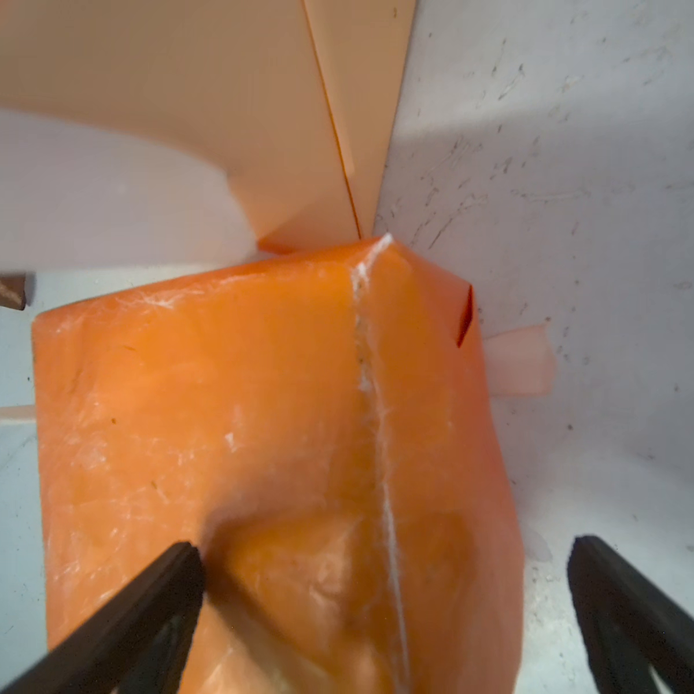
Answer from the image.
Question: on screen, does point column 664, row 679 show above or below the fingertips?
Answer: below

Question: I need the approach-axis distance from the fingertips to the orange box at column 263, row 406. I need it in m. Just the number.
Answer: 0.008

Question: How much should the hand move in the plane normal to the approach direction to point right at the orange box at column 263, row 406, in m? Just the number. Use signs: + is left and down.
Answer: (0.027, -0.037)

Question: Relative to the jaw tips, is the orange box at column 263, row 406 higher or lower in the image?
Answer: higher

